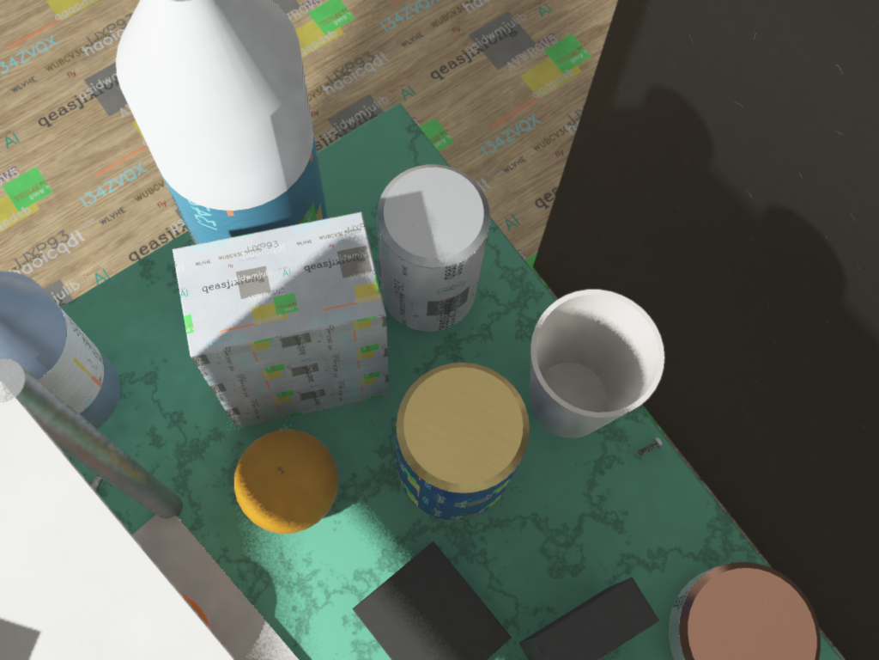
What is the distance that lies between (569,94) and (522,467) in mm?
976

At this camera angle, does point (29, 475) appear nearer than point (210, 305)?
Yes

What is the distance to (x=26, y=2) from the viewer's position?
60.84 inches

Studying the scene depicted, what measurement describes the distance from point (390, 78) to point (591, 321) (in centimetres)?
98.1

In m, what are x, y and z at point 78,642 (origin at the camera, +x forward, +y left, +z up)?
(0.349, 0.123, -0.107)

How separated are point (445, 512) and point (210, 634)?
28.5cm

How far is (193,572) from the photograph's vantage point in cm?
63.3

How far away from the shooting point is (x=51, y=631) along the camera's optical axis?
13.77 inches

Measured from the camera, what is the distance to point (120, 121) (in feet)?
4.874

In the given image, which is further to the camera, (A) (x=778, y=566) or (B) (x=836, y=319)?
(A) (x=778, y=566)

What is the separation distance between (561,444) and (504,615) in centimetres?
11.6

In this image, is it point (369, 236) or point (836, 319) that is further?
point (836, 319)

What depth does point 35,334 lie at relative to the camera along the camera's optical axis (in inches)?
20.96

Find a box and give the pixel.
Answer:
(593, 626)

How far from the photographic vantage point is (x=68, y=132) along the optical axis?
147.7 cm

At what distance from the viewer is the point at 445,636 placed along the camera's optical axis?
2.008ft

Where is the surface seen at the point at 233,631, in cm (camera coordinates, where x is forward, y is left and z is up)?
(62.3, 12.5, -18.3)

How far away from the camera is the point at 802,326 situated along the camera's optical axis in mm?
918
